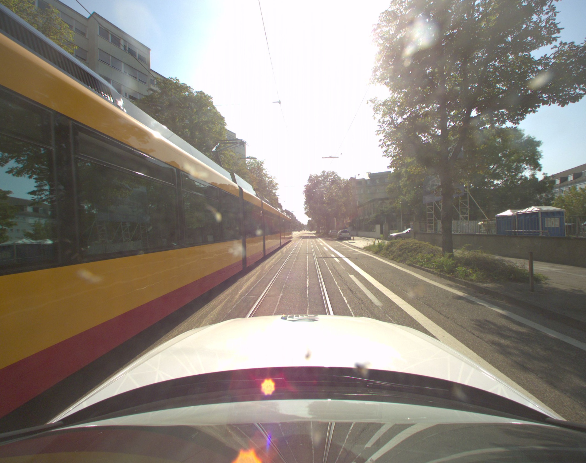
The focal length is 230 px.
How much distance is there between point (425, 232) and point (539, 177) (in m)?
22.9

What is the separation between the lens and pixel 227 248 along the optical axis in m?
5.92

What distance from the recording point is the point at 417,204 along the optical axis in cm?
3083

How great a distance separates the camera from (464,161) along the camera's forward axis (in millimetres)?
7840

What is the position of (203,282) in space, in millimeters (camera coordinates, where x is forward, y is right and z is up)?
(4651, -1806, -1008)

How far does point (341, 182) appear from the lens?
55.7 meters

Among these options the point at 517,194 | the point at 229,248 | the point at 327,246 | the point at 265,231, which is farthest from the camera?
the point at 517,194

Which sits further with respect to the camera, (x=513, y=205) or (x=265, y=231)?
(x=513, y=205)

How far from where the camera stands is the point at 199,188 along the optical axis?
278 inches

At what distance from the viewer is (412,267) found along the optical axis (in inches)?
369

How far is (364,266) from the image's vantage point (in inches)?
364

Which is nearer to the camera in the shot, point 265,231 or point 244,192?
point 244,192

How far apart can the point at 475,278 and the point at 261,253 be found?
758 cm

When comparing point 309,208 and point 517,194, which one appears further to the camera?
point 309,208

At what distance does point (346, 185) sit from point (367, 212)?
875 cm

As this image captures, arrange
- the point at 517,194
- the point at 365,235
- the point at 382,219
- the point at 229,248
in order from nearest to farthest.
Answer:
the point at 229,248 → the point at 517,194 → the point at 365,235 → the point at 382,219

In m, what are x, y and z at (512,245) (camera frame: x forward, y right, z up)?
(10.22, 9.97, -0.61)

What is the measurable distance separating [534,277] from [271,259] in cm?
928

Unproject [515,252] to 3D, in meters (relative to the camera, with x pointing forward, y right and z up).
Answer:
(10.10, 9.99, -0.92)

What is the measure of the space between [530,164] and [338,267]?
1236 inches

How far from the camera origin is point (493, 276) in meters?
6.34

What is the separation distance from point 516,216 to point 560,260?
12.2ft

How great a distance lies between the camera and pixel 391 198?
42.1 meters
